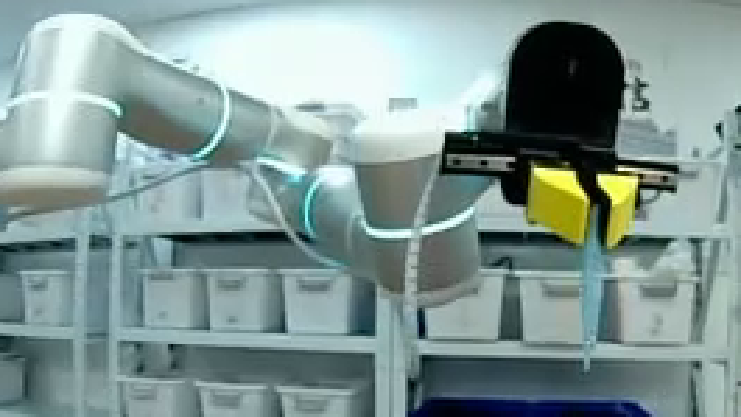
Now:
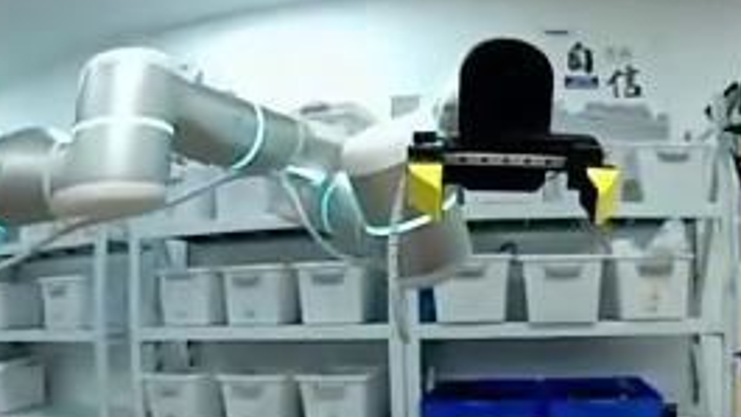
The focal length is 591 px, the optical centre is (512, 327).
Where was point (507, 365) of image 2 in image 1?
[499, 385]
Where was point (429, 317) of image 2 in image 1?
[418, 332]
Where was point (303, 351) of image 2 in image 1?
[286, 361]
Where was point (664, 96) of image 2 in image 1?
[672, 111]
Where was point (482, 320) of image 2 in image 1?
[474, 337]
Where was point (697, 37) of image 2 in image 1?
[708, 52]
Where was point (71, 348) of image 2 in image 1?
[50, 344]
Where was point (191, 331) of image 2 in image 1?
[172, 334]
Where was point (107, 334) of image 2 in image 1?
[86, 332]
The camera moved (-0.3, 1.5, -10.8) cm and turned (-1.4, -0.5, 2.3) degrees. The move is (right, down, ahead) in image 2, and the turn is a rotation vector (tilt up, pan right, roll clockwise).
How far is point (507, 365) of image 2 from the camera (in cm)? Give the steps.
In image 1: (499, 385)
Lens distortion: small
Without the rotation = (499, 385) rotated by (1.4, 0.5, -2.3) degrees = (506, 371)
Parallax in y = 371 - 365 = 6 px, too small to triangulate
Depth ~ 263.0 cm
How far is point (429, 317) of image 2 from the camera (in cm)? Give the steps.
In image 1: (418, 332)
Lens distortion: small
Without the rotation = (418, 332) rotated by (1.4, 0.5, -2.3) degrees = (423, 321)
Parallax in x = 423 - 429 = -6 px, too small to triangulate
Depth ~ 213.2 cm
